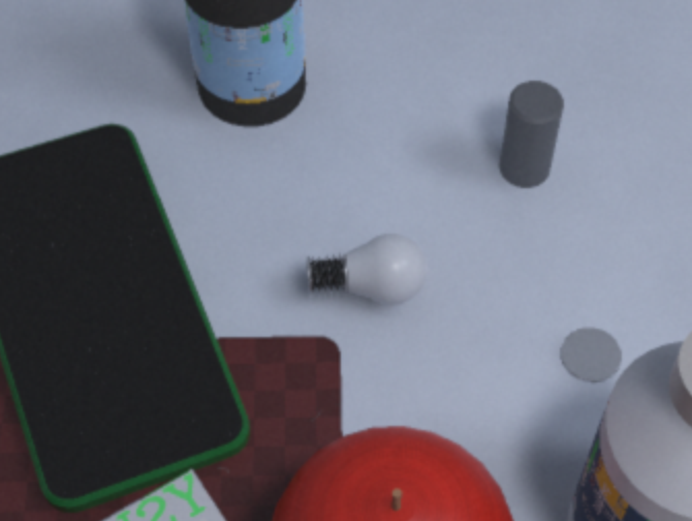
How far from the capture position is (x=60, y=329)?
0.479 meters

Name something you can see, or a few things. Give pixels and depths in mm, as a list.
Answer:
- bottle [686,468]: 356 mm
- cylinder [529,133]: 491 mm
- bulb [374,269]: 475 mm
- phone [96,317]: 481 mm

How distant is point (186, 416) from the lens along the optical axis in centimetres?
46.0

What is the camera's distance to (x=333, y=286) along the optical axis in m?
0.483

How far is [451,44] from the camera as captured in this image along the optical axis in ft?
1.836

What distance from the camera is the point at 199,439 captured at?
1.495 ft
